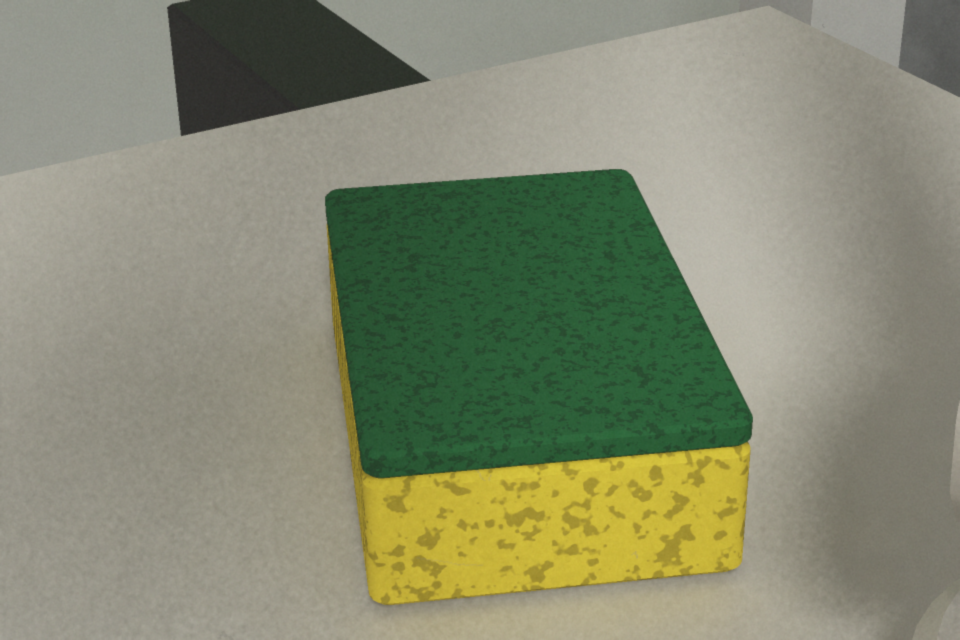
For this image, determine the depth of the sponge at (x=529, y=390). No need to be exact.
It's 0.34 meters away.
For this image, determine the depth of the surface at (x=375, y=521). No need to be exact.
It's 0.33 meters away.
For this image, determine the depth of the surface at (x=50, y=150). No need to be exact.
It's 2.30 meters away.
For this image, determine the depth of the surface at (x=847, y=557). No need to be exact.
It's 0.35 meters away.
For this image, determine the depth of the surface at (x=666, y=543). No need to be exact.
It's 0.34 meters away.
For this image, determine the depth of the surface at (x=587, y=66). No need to be exact.
It's 0.58 meters away.
